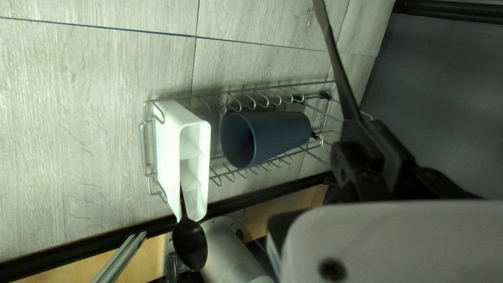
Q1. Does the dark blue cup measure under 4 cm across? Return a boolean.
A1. false

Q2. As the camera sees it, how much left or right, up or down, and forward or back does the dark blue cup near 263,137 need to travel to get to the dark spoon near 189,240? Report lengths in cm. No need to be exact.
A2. 9 cm left; 12 cm down; 8 cm back

